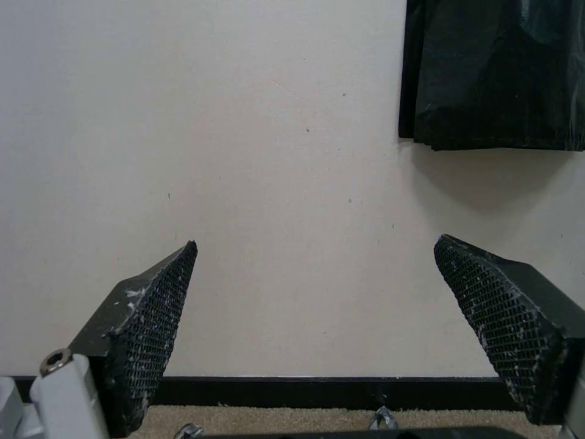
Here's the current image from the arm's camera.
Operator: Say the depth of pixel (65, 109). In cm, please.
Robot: 53.1 cm
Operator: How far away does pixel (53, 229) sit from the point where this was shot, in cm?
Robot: 58.0 cm
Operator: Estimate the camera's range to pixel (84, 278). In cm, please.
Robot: 59.8 cm
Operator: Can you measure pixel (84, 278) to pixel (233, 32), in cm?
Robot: 47.1 cm
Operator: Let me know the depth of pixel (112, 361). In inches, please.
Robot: 2.9 in
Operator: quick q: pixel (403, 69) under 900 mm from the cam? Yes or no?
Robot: Yes
